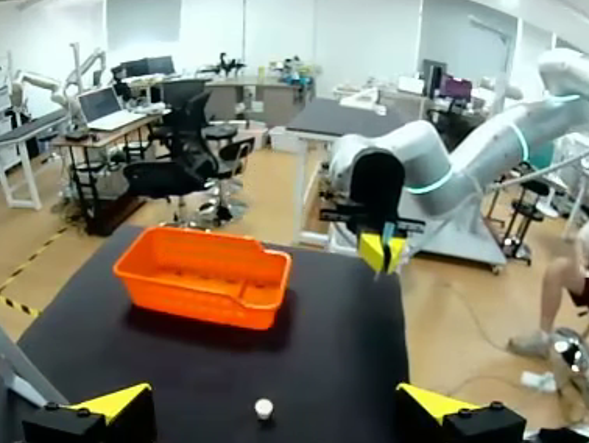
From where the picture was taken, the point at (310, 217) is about 2.38 metres away.
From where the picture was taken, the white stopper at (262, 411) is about 0.38 metres away.
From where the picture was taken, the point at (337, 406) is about 0.42 metres away.
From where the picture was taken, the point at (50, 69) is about 3.73 metres away.
